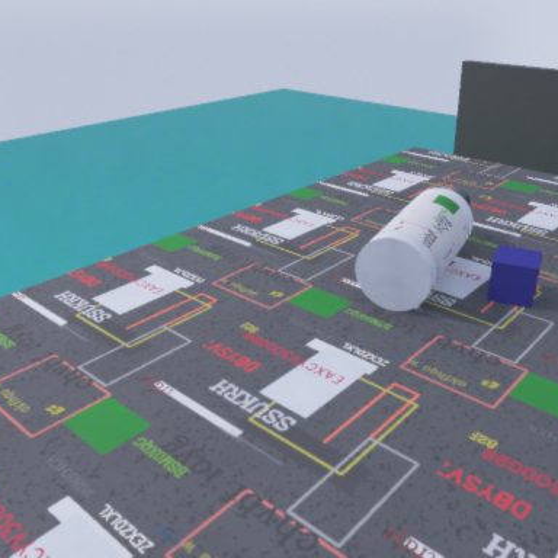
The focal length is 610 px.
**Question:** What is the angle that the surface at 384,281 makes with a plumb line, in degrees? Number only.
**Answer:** 0

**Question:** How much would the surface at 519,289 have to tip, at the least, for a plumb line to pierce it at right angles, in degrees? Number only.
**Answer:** 90

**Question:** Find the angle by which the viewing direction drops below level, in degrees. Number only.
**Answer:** 27

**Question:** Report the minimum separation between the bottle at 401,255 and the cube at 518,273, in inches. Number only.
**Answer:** 1.3

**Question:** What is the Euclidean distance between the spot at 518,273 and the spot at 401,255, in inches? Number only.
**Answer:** 3.9

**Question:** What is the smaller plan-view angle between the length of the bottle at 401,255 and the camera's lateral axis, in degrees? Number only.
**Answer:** 60

